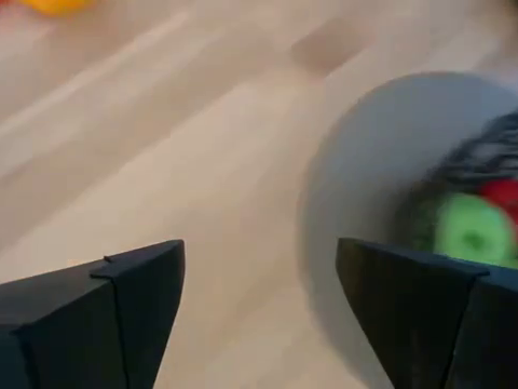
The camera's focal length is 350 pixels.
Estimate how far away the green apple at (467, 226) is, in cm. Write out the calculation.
True size ≈ 6.4 cm
Endpoints: (437, 221), (514, 236)
Apparent size = √((514 - 437)² + (236 - 221)²) = 78 px
Depth = focal length × true size / apparent size = 350 × 6.4 / 78 = 28.7 cm
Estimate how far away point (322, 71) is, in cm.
36.9
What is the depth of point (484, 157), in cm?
36.4
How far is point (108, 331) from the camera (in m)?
0.06
